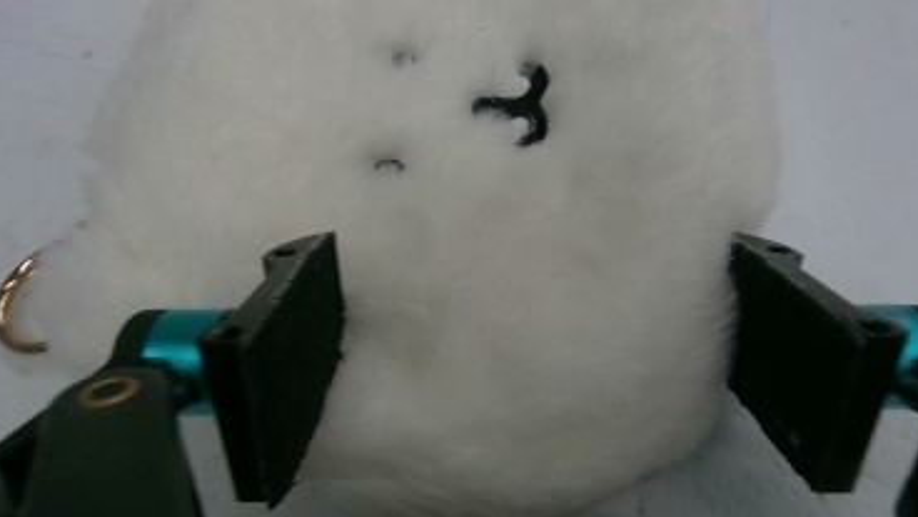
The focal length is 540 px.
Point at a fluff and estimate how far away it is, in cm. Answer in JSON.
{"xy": [527, 388], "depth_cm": 9.2}
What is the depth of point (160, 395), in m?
0.063
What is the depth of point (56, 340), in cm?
11.3
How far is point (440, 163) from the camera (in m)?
0.120
